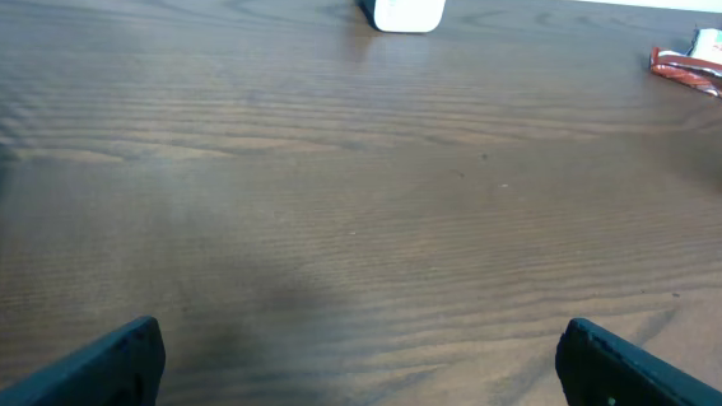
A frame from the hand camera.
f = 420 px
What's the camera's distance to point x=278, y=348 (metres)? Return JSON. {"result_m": 0.222}
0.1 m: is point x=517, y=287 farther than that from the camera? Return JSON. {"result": true}
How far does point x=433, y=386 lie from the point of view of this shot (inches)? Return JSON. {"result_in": 8.9}
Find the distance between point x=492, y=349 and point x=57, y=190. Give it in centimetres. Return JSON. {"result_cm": 28.5}
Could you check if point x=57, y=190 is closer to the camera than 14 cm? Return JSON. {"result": false}
